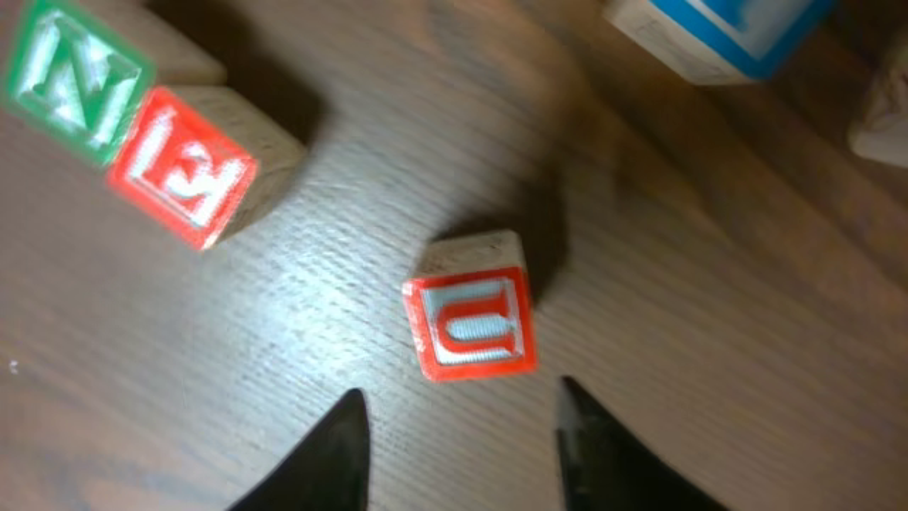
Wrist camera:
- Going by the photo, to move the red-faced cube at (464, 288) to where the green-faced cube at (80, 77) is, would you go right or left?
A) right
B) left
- B
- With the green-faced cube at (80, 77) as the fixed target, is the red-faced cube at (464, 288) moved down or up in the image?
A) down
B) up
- B
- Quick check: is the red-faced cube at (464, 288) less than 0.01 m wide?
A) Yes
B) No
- B
